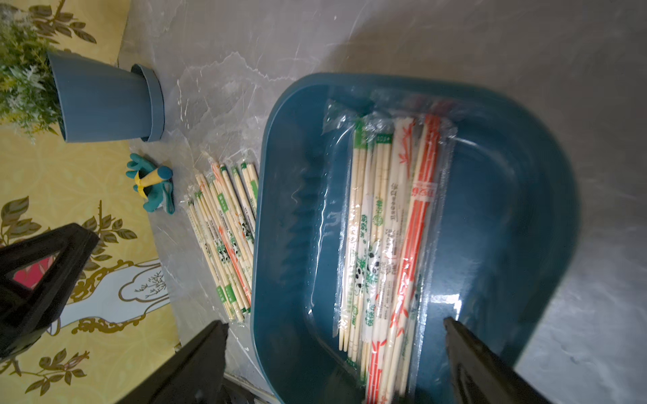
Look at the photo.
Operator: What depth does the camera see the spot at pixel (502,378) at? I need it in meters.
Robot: 0.060 meters.
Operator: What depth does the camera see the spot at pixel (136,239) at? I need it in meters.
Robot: 0.600 meters.
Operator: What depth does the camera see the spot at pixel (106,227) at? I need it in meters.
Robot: 0.568 meters.
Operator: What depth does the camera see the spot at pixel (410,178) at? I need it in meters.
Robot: 0.150 meters.
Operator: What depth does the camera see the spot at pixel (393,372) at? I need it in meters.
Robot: 0.178 meters.
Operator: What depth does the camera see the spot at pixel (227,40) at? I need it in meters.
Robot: 0.277 meters.
